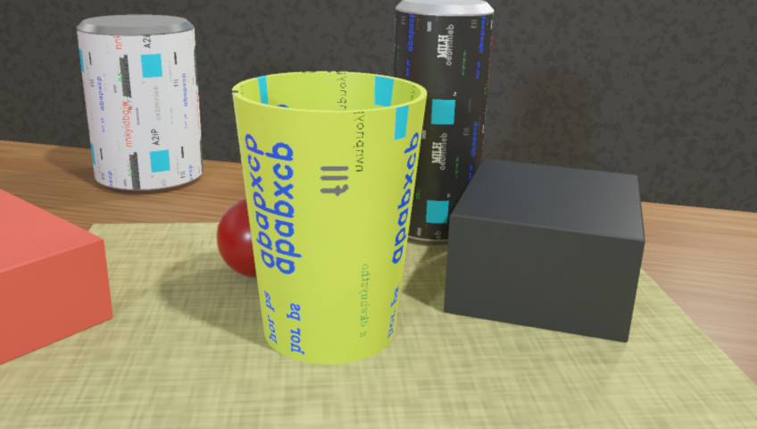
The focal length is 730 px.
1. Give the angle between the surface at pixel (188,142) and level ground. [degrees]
90°
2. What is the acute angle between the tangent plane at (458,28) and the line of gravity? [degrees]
0°
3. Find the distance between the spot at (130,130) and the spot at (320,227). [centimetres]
24.7 cm
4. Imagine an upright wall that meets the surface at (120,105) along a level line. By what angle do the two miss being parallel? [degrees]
0°
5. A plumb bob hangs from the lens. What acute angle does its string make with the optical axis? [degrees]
69°
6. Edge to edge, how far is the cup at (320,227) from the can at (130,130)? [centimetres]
17.4 cm
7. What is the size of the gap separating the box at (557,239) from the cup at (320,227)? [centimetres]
2.2 cm
